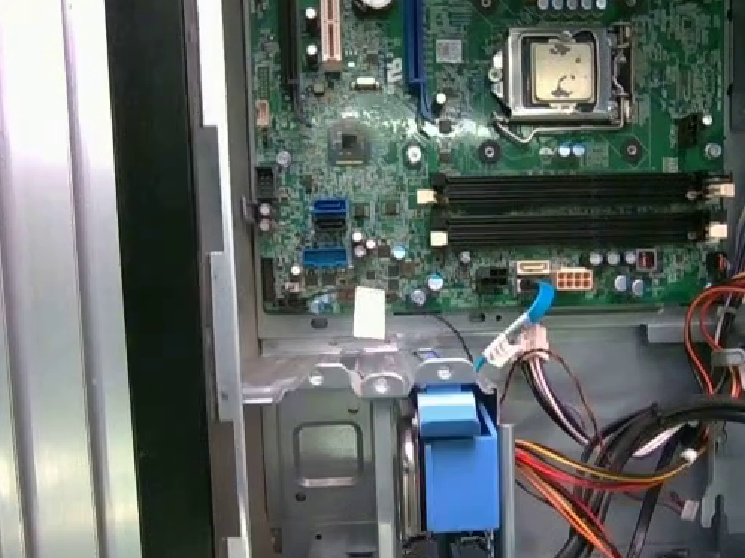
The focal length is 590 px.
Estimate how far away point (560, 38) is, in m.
0.297
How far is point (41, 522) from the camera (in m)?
0.323
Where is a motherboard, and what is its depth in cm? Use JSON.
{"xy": [477, 139], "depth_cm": 30.2}
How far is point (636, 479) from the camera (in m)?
0.257
